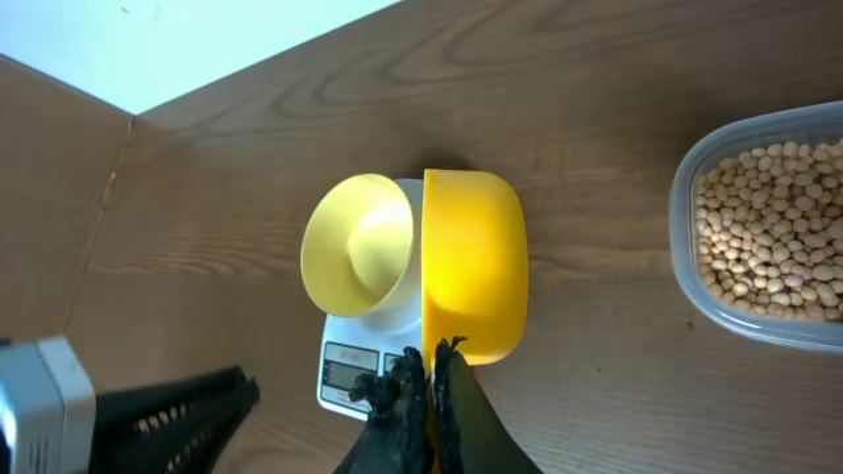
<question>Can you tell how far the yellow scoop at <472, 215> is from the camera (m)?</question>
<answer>The yellow scoop at <472, 215> sits about 0.114 m away.</answer>
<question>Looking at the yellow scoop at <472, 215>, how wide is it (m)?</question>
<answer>roughly 0.029 m</answer>
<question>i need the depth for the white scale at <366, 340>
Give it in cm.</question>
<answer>The white scale at <366, 340> sits about 38.8 cm away.</answer>
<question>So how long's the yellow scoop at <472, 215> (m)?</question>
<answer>0.054 m or so.</answer>
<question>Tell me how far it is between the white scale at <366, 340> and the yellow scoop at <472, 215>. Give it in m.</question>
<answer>Somewhere around 0.298 m.</answer>
